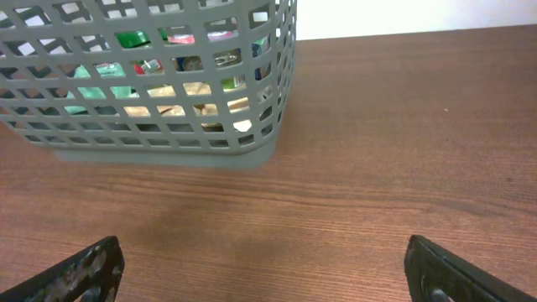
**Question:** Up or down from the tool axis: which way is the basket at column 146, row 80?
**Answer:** up

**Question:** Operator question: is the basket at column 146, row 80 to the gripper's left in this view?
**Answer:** yes

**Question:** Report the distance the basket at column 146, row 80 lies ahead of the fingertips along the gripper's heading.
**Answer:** 6.3in

